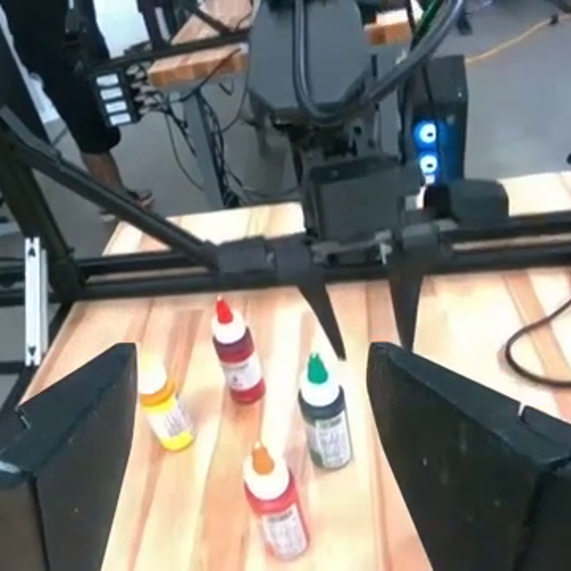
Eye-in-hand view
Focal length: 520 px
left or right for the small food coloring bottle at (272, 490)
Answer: For the small food coloring bottle at (272, 490), it's right.
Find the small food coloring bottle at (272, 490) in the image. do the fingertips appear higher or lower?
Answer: In the image, the fingertips appear higher than the small food coloring bottle at (272, 490).
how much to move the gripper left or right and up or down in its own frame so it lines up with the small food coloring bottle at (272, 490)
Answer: The in-plane displacement from the gripper axis to the small food coloring bottle at (272, 490) amounts to 1.0 in right and 7.2 in down.
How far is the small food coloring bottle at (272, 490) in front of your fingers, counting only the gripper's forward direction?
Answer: That'd be 6.4 in.
